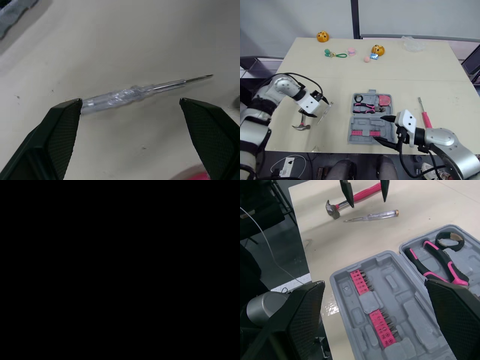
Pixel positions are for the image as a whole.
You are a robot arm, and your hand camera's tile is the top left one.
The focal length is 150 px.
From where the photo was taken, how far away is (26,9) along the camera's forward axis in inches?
5.48

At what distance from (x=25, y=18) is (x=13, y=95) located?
86 mm

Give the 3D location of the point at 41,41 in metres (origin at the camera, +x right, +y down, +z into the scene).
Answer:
(-0.081, -0.051, 0.152)

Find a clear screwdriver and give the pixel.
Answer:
(124, 96)

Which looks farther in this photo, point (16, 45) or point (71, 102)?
point (16, 45)

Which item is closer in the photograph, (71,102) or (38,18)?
(71,102)

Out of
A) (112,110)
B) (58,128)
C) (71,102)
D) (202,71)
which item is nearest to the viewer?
(58,128)

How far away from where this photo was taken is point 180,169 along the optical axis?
0.122 metres

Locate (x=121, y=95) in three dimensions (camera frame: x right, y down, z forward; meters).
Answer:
(0.002, 0.004, 0.140)

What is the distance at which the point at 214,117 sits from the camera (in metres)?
0.068

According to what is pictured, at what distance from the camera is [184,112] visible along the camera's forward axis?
0.098 meters

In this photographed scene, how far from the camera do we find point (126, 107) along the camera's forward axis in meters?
0.140

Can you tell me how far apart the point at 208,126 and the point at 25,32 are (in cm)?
16.9

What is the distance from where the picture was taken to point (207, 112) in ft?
0.236

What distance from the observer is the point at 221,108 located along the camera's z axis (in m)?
0.073

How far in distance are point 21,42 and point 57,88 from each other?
58 mm

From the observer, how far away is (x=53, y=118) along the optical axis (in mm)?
68

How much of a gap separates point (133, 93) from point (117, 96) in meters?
0.016
